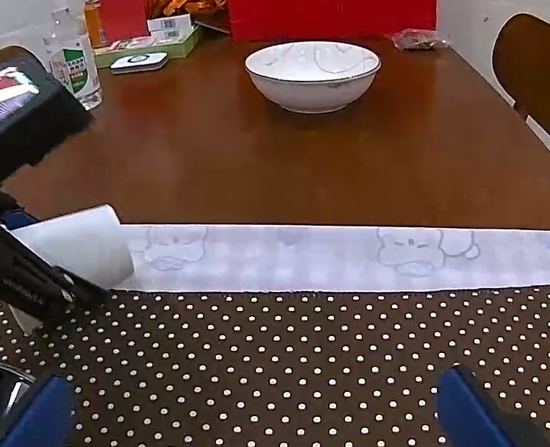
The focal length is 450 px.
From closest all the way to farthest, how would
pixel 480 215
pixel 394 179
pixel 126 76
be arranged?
1. pixel 480 215
2. pixel 394 179
3. pixel 126 76

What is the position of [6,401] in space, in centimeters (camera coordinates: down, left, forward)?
(8.4, 12.7, 17.6)

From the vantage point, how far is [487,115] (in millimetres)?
526

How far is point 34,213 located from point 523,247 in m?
0.45

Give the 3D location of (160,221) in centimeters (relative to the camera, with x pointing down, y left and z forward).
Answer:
(-0.2, 9.7, 37.9)

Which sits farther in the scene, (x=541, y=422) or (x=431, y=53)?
(x=431, y=53)

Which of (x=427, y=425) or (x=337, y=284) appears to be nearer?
(x=427, y=425)

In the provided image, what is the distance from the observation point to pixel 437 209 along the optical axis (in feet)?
1.22

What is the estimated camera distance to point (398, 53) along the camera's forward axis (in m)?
0.73

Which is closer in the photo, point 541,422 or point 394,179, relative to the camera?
point 541,422

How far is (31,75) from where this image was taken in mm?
198

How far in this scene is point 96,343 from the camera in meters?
0.28

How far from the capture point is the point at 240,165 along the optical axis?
448 millimetres

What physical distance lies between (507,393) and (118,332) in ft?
0.82

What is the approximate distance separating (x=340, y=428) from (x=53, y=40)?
612 mm

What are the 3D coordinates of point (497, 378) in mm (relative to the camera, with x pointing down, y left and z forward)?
(91, -134, 237)

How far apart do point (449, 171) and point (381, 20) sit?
516 mm

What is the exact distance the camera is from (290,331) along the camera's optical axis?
280 millimetres

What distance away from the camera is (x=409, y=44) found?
2.475 feet

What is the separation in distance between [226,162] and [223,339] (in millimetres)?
220

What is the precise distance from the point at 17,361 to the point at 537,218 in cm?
43.1

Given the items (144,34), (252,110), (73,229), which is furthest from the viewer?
(144,34)

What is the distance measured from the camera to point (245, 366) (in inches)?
10.25
